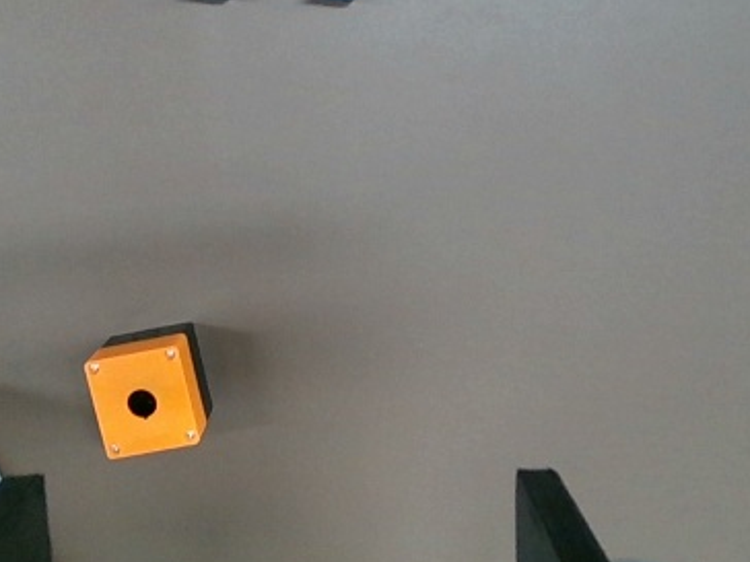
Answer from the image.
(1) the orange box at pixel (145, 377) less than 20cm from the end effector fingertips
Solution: No.
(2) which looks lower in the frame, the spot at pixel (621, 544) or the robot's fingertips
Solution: The spot at pixel (621, 544).
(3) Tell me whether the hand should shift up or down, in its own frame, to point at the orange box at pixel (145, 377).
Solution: Down.
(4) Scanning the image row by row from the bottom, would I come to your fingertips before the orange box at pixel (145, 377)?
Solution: Yes.
